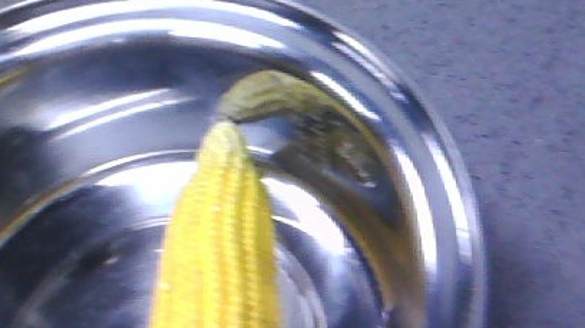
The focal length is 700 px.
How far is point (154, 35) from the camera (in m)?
0.263
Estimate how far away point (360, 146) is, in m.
0.242
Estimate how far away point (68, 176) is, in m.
0.303
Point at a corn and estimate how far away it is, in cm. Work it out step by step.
Pixel: (215, 301)
Endpoints: (153, 300), (279, 323)
Apparent span = √((279 - 153)² + (323 - 300)²) = 128 px
True span ≈ 4.4 cm
Depth = focal length · true span / apparent span = 700 · 4.4 / 128 = 24.1 cm
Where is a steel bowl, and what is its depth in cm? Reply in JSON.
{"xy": [30, 172], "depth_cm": 29.2}
